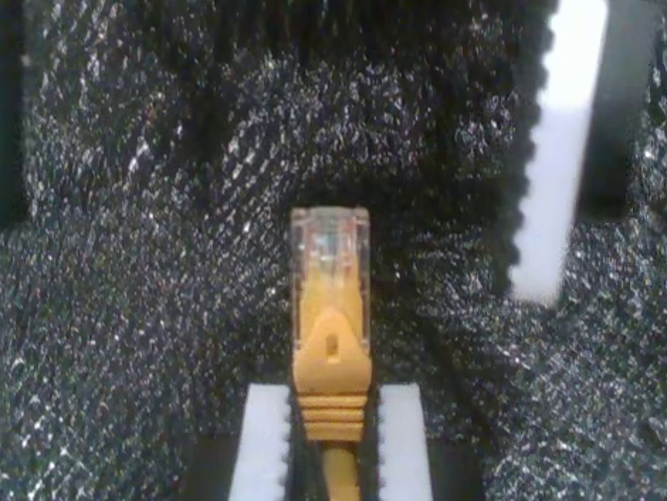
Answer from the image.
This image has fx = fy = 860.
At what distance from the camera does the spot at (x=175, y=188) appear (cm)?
40.6 cm.
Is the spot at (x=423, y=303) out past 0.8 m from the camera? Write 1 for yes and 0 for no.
0
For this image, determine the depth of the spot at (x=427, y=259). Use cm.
39.2 cm.
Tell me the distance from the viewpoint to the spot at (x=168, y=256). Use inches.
15.9 in.
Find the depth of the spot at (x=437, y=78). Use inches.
15.6 in.
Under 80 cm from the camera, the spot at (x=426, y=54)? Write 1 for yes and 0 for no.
1
